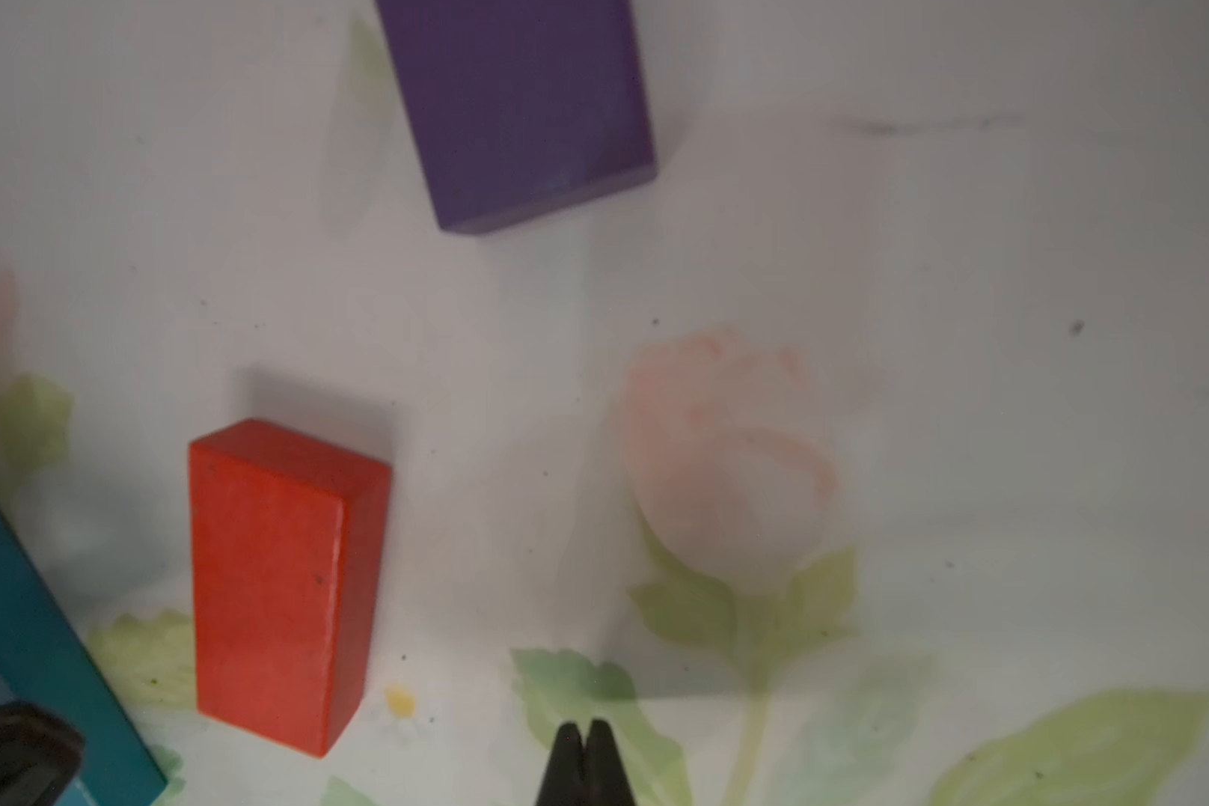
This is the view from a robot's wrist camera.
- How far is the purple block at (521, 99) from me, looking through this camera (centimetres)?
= 5.9
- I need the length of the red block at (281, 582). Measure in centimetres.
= 5.9
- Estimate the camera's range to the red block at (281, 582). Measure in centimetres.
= 8.9
